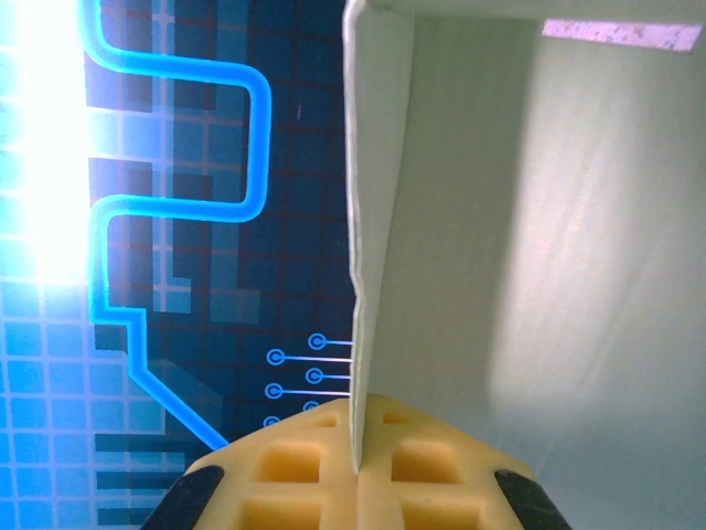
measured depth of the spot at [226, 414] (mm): 427
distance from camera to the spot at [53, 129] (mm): 352
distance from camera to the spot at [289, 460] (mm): 72
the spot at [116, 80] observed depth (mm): 348
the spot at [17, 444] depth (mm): 410
